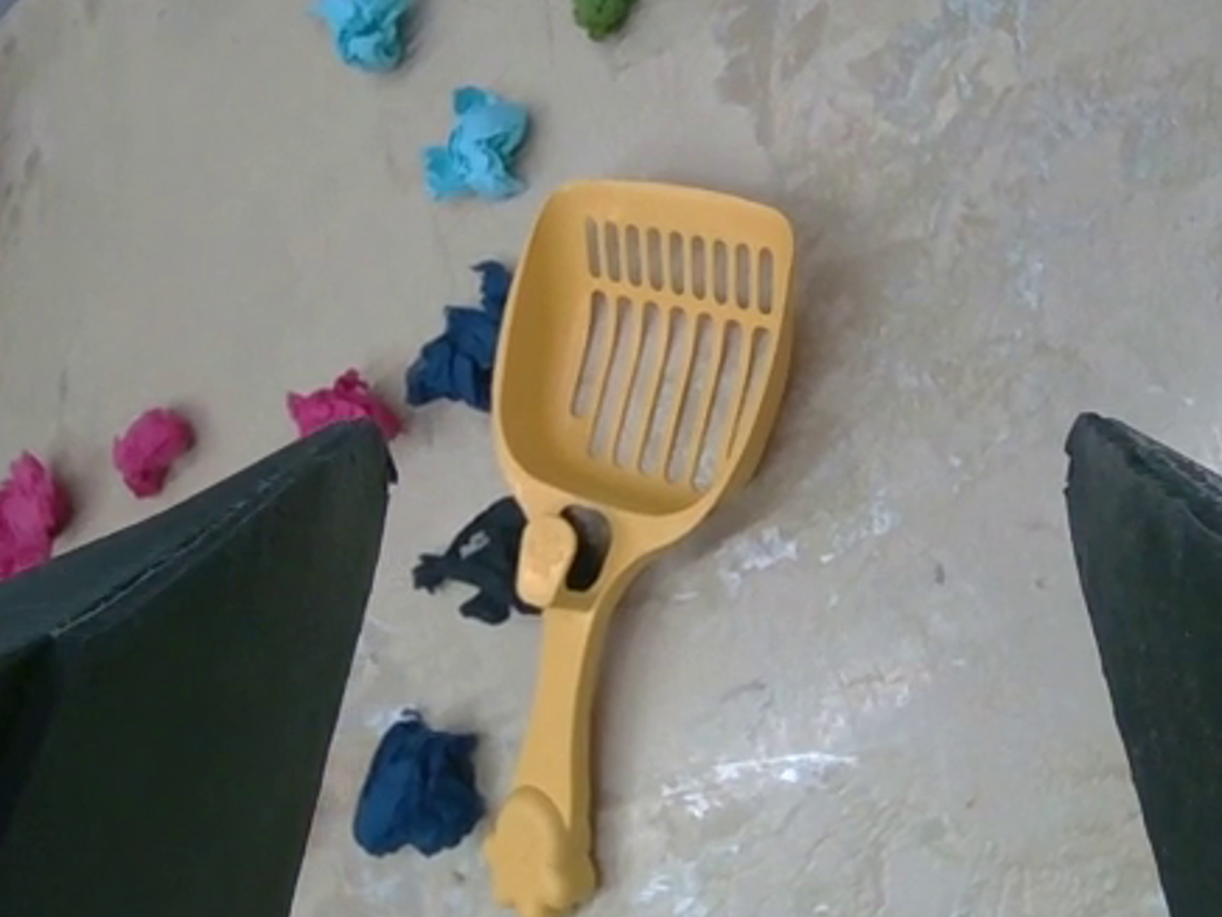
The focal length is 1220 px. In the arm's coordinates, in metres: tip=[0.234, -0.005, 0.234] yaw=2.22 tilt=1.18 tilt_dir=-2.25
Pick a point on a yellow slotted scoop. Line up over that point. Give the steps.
Yellow slotted scoop: pixel (651, 307)
Spot straight below the gripper: (1132, 603)
Error right in the image ≈ -0.150 m
Error up in the image ≈ 0.104 m
Image right, in the arm's axes = (cos(yaw), sin(yaw)) = (cos(2.22), sin(2.22)) = (-0.605, 0.797)
Image up, in the arm's axes = (-sin(yaw), cos(yaw)) = (-0.797, -0.605)
Move = error right * image right + error up * image up = -0.150 * (-0.605, 0.797) + 0.104 * (-0.797, -0.605) = (0.008, -0.182) m
Goal = tip + move = (0.234, -0.005) + (0.008, -0.182) = (0.242, -0.187) m
Distance to move = sqrt(0.008^2 + (-0.182)^2) = 0.182 m
Lined up already (within 0.02 m)? 0.182 >= 0.02, so no
